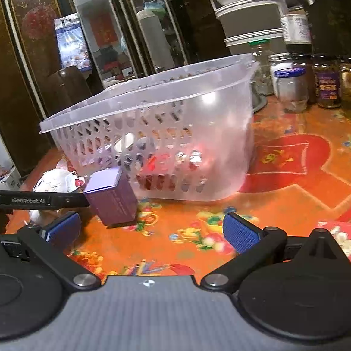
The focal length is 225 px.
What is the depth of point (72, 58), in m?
1.052
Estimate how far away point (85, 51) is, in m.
1.065
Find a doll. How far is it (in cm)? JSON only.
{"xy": [55, 180], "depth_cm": 27.0}
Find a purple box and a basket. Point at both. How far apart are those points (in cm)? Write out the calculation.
Purple box: at (112, 197), depth ~ 22.5 cm
Basket: at (155, 127), depth ~ 20.5 cm
Difference across the image ~ 8.0 cm
Depth difference = 22.5 - 20.5 = 2.0 cm
Distance = sqrt(difference across the image**2 + depth difference**2) = sqrt(8.0**2 + 2.0**2) = 8.2 cm
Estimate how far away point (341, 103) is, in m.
0.306
